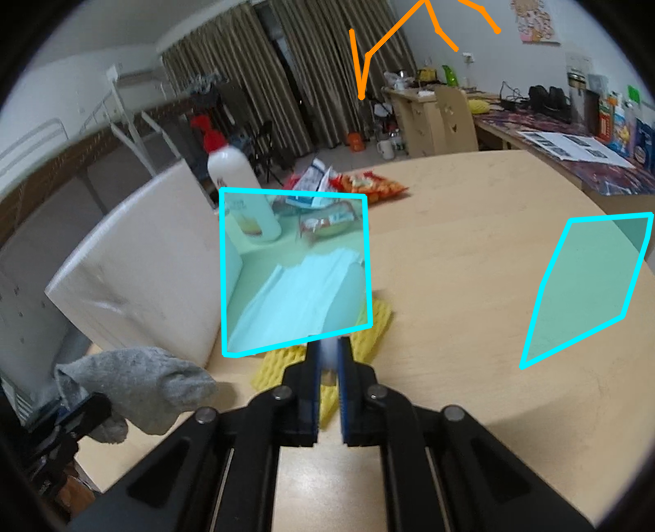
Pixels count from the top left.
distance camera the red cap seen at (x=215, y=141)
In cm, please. 24.6 cm.
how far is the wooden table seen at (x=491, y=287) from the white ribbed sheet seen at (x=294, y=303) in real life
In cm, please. 17.0 cm.
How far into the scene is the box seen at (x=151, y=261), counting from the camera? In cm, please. 16.7 cm.
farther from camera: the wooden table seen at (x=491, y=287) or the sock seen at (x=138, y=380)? The wooden table.
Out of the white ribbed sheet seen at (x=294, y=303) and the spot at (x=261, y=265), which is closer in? The white ribbed sheet seen at (x=294, y=303).
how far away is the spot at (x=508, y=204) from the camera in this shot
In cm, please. 24.2 cm.
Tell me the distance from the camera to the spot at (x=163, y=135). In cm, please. 138.5 cm.
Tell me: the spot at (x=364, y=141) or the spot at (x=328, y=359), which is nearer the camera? The spot at (x=328, y=359).
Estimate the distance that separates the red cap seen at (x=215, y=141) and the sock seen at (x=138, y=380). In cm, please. 26.5 cm.
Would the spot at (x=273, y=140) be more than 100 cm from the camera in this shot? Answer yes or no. Yes.
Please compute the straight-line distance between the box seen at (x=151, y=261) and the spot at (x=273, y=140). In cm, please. 329.1 cm.
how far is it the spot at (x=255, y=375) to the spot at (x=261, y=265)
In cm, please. 15.6 cm.
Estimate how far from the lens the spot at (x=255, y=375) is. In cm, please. 17.3 cm.
